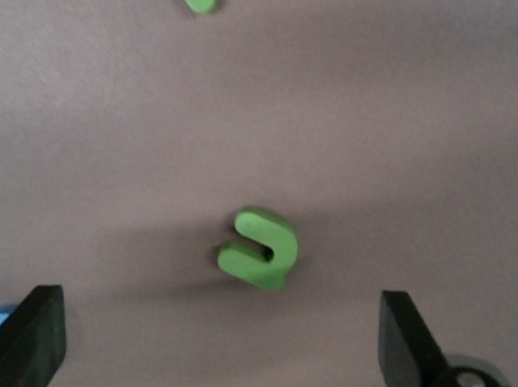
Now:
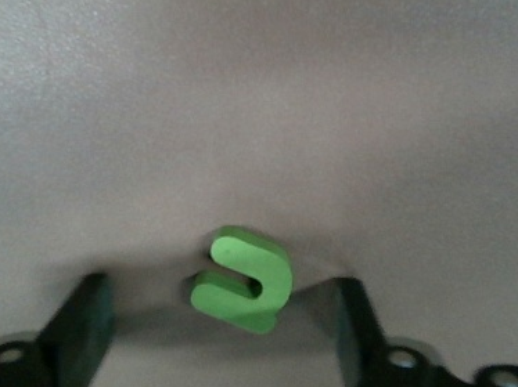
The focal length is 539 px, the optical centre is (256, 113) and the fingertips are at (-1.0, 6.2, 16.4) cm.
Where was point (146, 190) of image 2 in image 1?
[186, 176]
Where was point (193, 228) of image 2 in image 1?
[222, 206]
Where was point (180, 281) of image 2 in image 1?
[209, 247]
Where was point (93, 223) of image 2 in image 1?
[142, 201]
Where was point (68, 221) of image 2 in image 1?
[123, 199]
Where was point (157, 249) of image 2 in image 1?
[191, 222]
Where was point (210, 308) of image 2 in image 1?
[233, 269]
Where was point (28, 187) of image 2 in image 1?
[94, 171]
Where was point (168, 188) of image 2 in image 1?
[203, 175]
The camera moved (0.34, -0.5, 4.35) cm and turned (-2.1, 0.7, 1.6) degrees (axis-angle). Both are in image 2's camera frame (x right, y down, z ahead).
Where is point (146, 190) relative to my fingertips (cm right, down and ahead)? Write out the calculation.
Match in image 1: (186, 176)
Lens distortion: small
Corrected for the turn = (186, 176) rotated by (2.1, -0.7, -1.6) degrees = (181, 158)
Shift in x = 181 - 146 = 35 px
Pixels from centre = 181 - 256 = -75 px
Depth = (focal length * move right - pixels from centre * move ahead) / shift = (539 * 0.34 - (-75) * 4.35) / 35 = (183.26 - (-326.25)) / 35 = 509.51 / 35 = 14.6 cm
Right of the camera = (x - centre x) * depth / focal length = (146 - 256) * 14.6 / 539 = -3.0 cm
Down from the camera = (y - centre y) * depth / focal length = (190 - 113) * 14.6 / 539 = 2.1 cm
Offset = (right, down, depth) - fingertips = (-3.0, 2.1, 14.6) - (-1.0, 6.2, 16.4) = (-2.0, -4.1, -1.8) cm
If I closed now, would that point be between the fingertips? no
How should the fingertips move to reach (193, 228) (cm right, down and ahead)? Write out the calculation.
Match in image 1: (222, 206)
Lens distortion: small
Corrected for the turn = (222, 206) rotated by (2.1, -0.7, -1.6) degrees = (218, 187)
Shift in y = 187 - 228 = -41 px
Pixels from centre = 187 - 113 = 74 px
Depth = (focal length * move down - pixels from centre * move ahead) / shift = (539 * (-0.5) - 74 * 4.35) / (-41) = (-269.5 - 321.9) / (-41) = -591.4 / (-41) = 14.4 cm
Right of the camera = (x - centre x) * depth / focal length = (193 - 256) * 14.4 / 539 = -1.7 cm
Down from the camera = (y - centre y) * depth / focal length = (228 - 113) * 14.4 / 539 = 3.1 cm
Offset = (right, down, depth) - fingertips = (-1.7, 3.1, 14.4) - (-1.0, 6.2, 16.4) = (-0.7, -3.1, -2.0) cm
If I closed now, would that point be between the fingertips? no
